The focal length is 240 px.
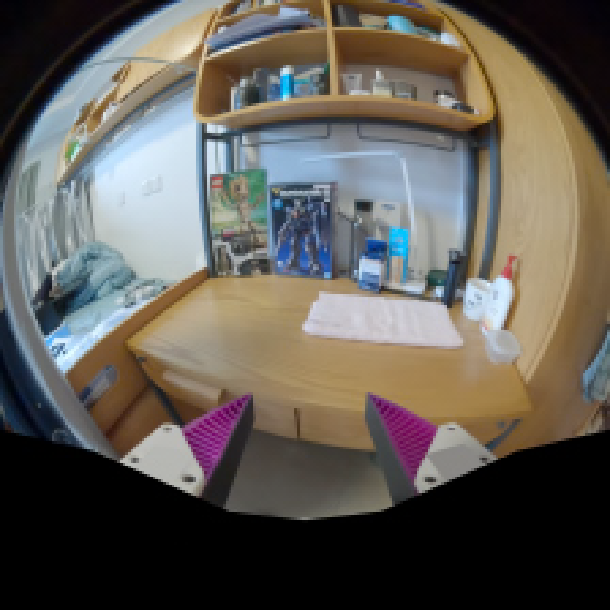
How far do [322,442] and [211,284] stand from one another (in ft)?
1.963

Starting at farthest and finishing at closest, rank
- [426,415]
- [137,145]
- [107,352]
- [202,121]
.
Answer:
[137,145]
[202,121]
[107,352]
[426,415]

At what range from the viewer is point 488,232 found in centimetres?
48.6

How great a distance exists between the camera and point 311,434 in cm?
39.9

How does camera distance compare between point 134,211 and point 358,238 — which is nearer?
point 358,238

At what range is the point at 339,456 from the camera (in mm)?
897

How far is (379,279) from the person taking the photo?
0.643m

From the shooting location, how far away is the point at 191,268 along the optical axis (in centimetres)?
113.1

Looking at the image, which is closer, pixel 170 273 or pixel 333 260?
pixel 333 260

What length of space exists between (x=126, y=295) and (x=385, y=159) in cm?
135.9

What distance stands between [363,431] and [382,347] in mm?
174

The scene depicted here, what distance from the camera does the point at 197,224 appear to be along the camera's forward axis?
100.1cm

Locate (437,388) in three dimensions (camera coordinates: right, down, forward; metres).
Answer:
(0.226, 0.144, 0.346)

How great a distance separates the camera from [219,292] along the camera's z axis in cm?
69.7

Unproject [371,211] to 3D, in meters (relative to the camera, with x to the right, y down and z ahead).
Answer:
(0.194, -0.273, 0.643)

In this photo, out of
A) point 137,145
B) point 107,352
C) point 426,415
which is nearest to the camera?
point 426,415

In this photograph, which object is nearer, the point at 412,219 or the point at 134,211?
the point at 412,219

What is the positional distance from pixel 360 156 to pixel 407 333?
0.609 meters

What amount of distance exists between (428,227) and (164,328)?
885 millimetres

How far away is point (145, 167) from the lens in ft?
3.025

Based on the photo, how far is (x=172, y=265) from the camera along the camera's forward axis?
3.818 feet

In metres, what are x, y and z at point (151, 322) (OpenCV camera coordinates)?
(-0.423, 0.051, 0.552)

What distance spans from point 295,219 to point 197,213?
0.583 meters
